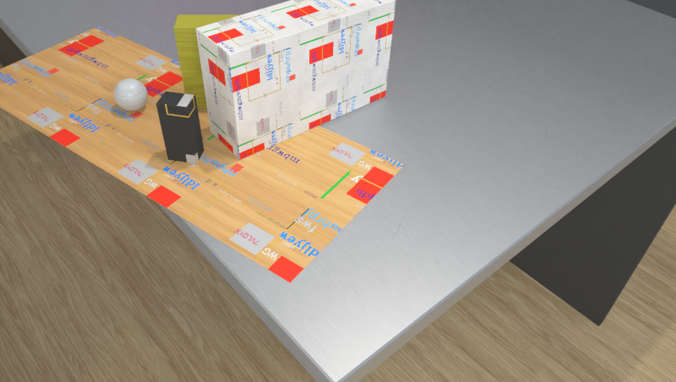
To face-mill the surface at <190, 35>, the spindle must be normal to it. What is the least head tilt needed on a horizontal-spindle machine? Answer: about 0°
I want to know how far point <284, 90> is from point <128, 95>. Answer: about 216 millimeters
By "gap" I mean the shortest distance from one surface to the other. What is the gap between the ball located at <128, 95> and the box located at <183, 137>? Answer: about 90 millimeters
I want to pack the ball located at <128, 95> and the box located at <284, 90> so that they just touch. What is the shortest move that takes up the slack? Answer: about 100 millimeters
